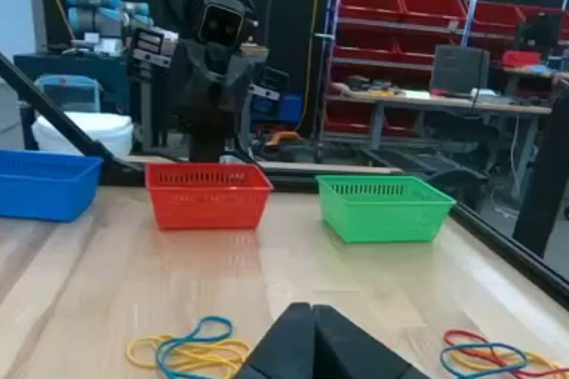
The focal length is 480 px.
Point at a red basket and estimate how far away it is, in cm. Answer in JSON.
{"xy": [211, 196], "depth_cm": 57.2}
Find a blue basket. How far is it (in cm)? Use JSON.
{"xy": [36, 185], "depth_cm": 55.4}
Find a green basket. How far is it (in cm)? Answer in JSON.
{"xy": [378, 208], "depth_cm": 56.6}
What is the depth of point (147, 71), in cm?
53.9
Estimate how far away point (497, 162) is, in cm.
352.7
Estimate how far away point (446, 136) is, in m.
3.376
